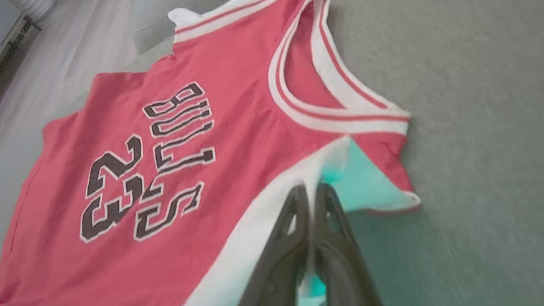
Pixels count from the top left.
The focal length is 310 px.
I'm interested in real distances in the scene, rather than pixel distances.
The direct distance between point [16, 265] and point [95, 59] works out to 67.3 inches.
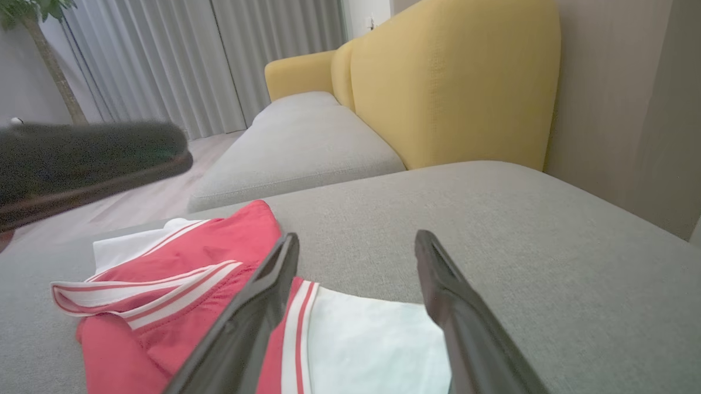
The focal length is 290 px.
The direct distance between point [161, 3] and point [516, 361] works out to 169.9 inches.
